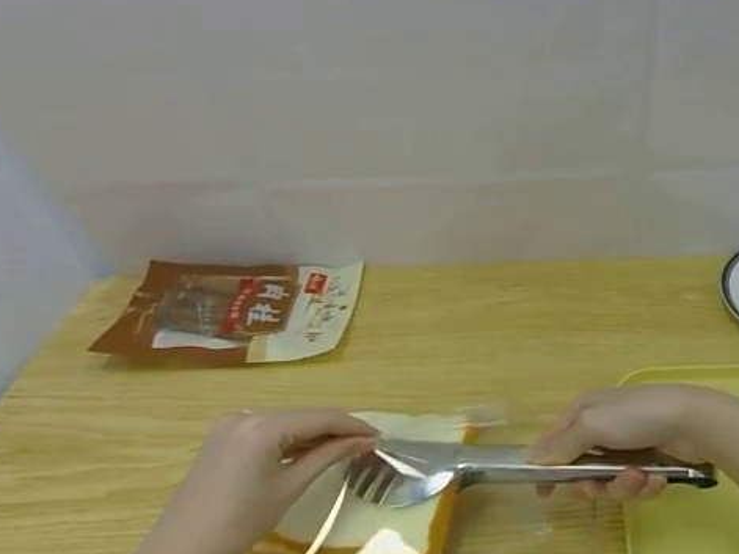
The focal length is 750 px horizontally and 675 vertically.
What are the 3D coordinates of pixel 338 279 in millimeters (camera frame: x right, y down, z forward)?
(-26, 2, 736)

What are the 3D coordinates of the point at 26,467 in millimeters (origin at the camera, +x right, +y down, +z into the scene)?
(-228, 145, 613)

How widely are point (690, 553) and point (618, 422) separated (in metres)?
0.115

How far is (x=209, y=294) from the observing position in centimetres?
72.5

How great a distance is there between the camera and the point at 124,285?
0.764 m

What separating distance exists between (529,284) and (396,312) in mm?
122

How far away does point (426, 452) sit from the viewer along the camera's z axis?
48.3 cm

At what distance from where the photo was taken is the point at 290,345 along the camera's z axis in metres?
0.662

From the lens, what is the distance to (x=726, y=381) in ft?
1.648

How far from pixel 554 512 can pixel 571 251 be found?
28.8 centimetres

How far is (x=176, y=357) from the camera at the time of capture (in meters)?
0.677

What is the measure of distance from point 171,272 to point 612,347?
0.411 meters

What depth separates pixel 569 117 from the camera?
1.894ft

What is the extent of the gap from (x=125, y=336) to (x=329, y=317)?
162 mm

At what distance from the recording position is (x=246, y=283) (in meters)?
0.735

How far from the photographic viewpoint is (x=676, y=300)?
24.23 inches

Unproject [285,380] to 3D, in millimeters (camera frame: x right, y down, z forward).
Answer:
(-62, 89, 631)
